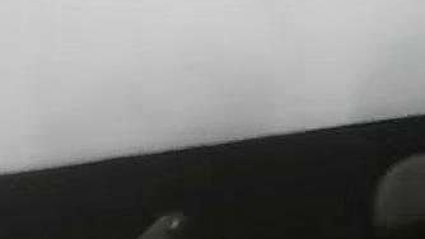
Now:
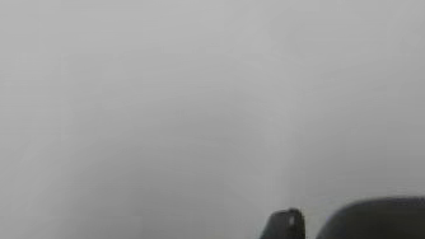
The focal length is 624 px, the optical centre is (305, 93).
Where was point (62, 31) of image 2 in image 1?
out of view
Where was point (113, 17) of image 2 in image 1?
out of view
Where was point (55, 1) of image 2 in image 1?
out of view
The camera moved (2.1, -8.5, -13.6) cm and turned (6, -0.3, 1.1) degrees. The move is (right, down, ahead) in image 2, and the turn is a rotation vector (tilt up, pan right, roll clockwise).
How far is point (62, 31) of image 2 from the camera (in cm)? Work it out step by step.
Match in image 1: out of view, so can't triangulate
Depth by eye: about 26.8 cm
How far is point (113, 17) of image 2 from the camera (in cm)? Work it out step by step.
Match in image 1: out of view, so can't triangulate
Depth by eye: about 26.9 cm
